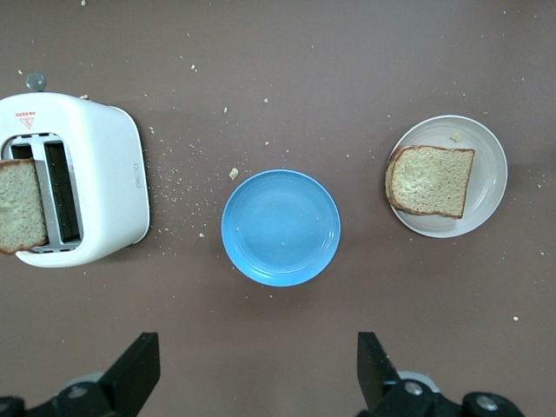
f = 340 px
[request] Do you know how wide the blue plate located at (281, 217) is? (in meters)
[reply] 0.197
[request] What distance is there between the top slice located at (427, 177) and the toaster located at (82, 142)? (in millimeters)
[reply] 492
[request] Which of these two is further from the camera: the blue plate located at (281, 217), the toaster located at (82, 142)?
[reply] blue plate
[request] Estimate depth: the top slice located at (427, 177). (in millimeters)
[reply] 530
